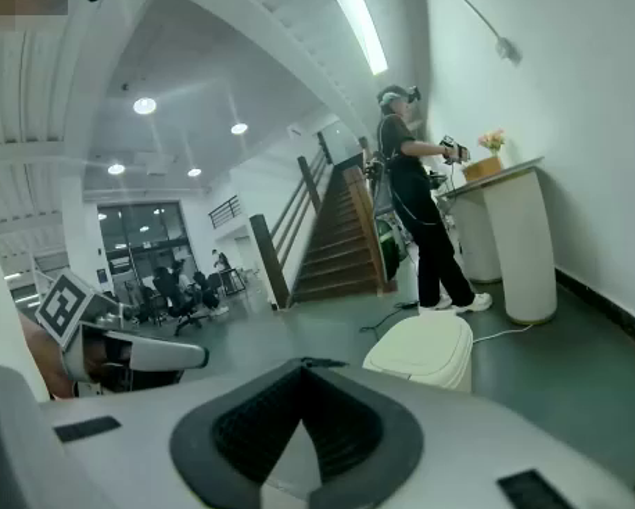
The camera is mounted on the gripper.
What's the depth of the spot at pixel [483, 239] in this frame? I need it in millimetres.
About 1337 mm
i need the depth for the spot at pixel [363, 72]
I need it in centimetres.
About 223 cm
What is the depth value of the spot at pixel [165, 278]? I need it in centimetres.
About 286 cm
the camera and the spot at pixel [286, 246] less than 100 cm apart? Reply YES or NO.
NO
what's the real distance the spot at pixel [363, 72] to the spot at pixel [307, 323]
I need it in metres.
About 3.17 m
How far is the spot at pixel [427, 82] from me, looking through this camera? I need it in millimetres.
About 2160 mm
